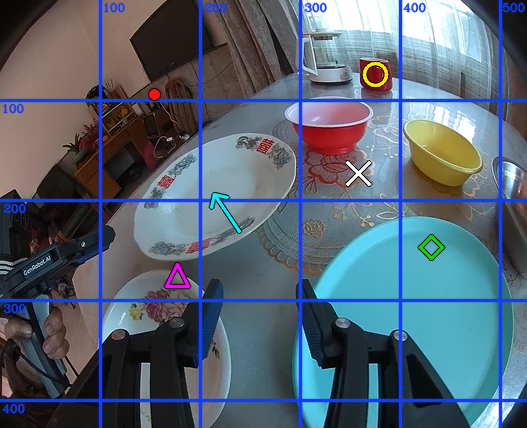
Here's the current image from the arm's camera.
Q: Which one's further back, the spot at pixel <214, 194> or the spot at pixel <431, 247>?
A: The spot at pixel <214, 194>.
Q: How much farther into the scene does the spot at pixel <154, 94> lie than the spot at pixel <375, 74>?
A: Approx. 127.7cm.
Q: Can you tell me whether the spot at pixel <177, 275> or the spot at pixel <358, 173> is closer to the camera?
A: The spot at pixel <177, 275>.
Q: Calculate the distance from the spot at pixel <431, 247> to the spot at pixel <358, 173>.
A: Approx. 11.9cm.
